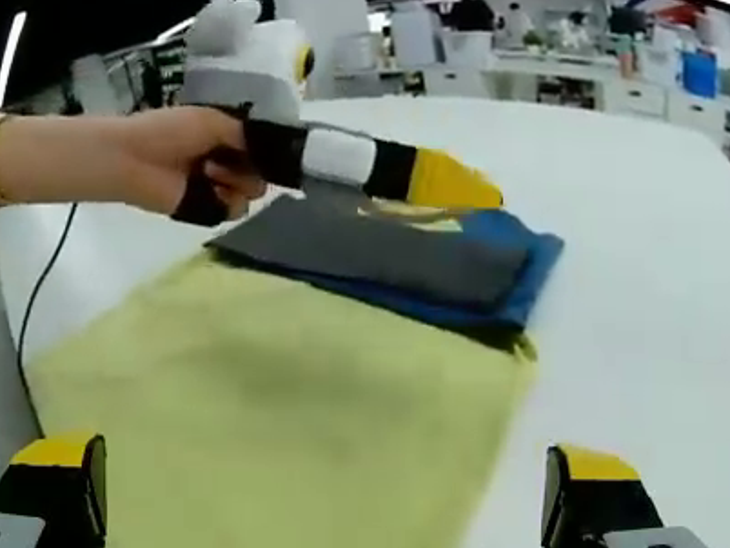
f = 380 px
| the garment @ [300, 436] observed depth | 20.3 cm |
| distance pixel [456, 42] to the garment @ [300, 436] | 261.4 cm |
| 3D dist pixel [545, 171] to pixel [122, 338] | 53.0 cm |
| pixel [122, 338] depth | 29.1 cm |
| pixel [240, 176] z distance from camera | 20.7 cm |
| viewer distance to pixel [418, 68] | 229.5 cm |
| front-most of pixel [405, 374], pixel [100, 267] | pixel [405, 374] |
